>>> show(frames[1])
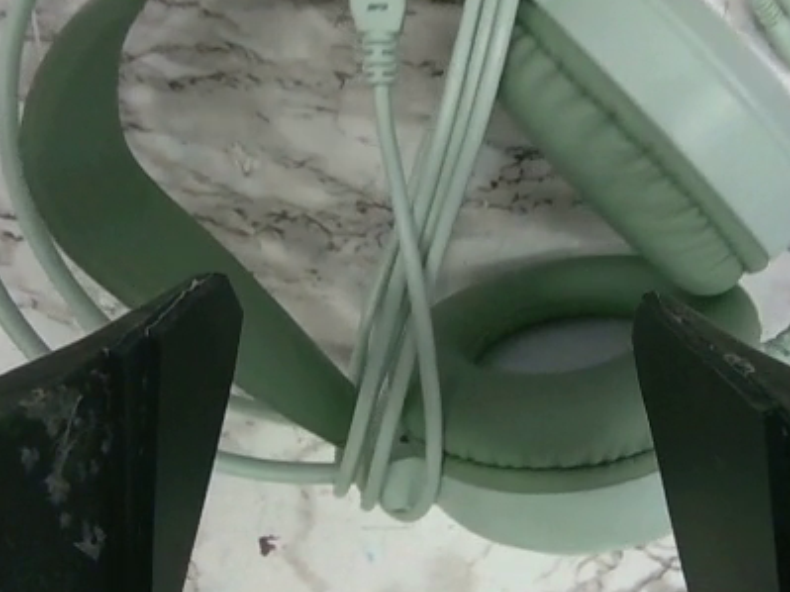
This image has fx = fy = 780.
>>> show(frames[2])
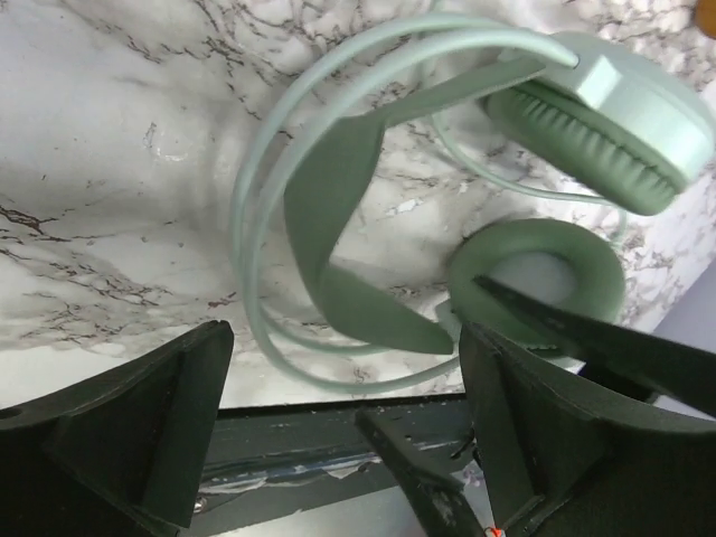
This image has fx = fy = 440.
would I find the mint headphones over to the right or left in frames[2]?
right

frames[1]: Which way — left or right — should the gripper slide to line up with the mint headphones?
right

